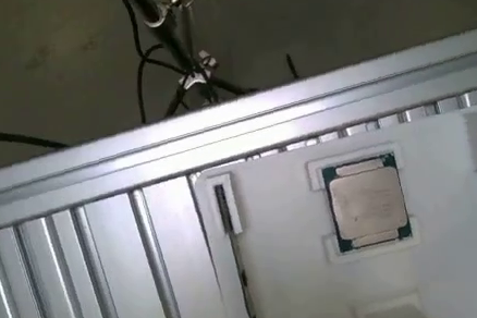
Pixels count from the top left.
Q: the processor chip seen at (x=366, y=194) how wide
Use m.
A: 0.043 m
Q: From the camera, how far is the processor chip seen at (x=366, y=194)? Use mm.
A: 255 mm
